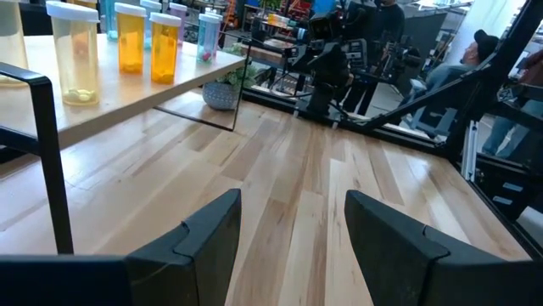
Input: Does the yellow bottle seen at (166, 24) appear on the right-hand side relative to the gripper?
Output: No.
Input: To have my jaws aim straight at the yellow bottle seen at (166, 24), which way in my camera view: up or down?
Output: Up.
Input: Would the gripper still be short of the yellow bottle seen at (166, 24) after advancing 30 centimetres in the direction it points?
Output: No.
